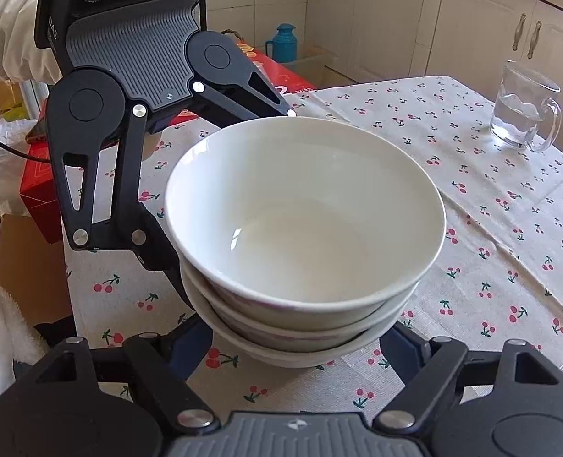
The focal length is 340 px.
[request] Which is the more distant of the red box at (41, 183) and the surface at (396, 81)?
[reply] Of the two, the red box at (41, 183) and the surface at (396, 81), the farther is the surface at (396, 81).
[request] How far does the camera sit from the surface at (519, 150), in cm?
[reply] The z-distance from the camera to the surface at (519, 150) is 35 cm.
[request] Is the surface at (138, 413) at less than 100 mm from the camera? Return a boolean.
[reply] True
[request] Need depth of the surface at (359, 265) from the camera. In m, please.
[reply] The camera is separated from the surface at (359, 265) by 0.14 m.
